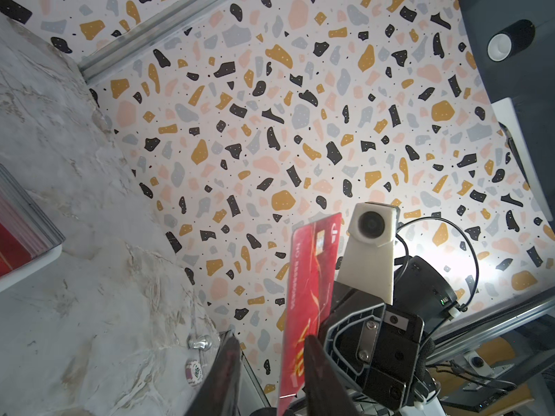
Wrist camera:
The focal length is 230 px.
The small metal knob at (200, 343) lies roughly 45 centimetres from the fingertips.
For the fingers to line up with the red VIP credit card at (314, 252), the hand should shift 2 centimetres to the right.
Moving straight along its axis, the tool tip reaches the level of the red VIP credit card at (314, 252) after 2 centimetres.
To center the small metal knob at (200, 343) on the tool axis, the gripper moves 14 centimetres to the left and 34 centimetres down.
